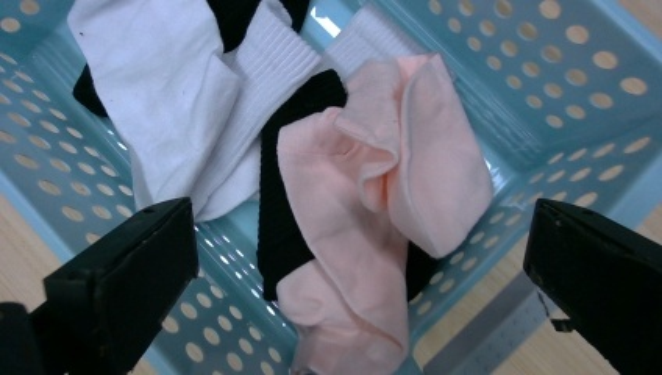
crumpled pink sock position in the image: (375, 211)
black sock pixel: (270, 197)
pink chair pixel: no pink chair in this image
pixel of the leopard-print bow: not in this picture
